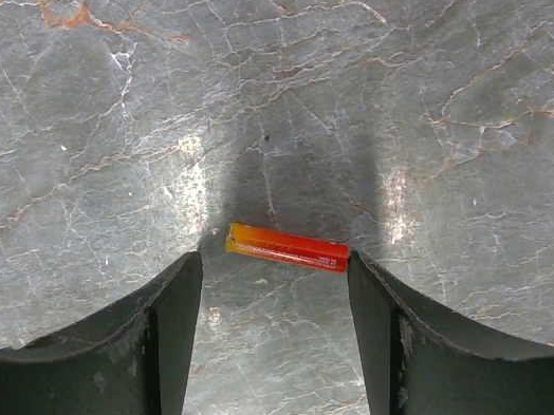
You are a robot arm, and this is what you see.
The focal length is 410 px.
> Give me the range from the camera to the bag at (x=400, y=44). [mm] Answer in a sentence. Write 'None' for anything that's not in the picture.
None
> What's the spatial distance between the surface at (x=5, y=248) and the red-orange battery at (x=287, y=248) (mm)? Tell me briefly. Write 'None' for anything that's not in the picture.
Around 111 millimetres, point to point.
